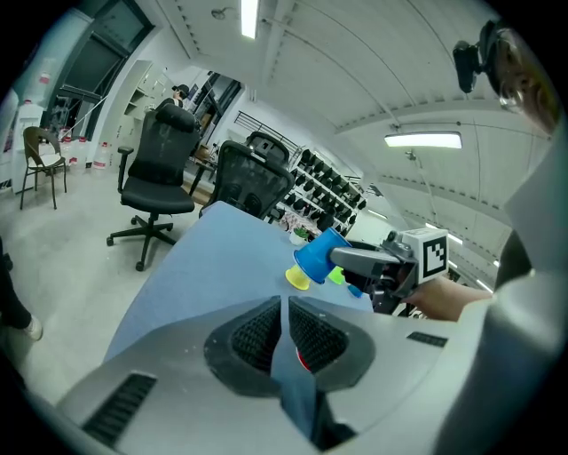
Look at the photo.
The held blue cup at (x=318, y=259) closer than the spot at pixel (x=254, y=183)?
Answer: Yep
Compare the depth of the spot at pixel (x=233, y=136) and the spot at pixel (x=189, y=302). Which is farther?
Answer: spot at pixel (x=233, y=136)
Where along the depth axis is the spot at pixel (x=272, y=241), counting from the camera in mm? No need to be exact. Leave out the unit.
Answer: 510
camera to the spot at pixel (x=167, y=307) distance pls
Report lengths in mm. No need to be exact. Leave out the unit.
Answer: 123
